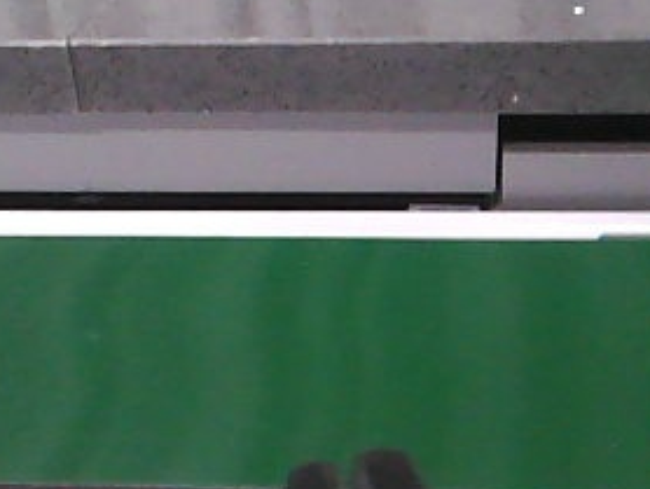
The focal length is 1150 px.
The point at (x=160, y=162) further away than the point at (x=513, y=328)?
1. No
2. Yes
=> 2
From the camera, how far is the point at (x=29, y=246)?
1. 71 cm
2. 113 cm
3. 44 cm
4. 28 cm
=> 3
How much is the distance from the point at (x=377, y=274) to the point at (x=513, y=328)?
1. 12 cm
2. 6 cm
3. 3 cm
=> 2
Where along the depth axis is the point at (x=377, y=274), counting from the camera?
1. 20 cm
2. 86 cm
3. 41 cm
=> 3
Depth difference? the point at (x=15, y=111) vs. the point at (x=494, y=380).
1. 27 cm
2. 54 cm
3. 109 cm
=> 1
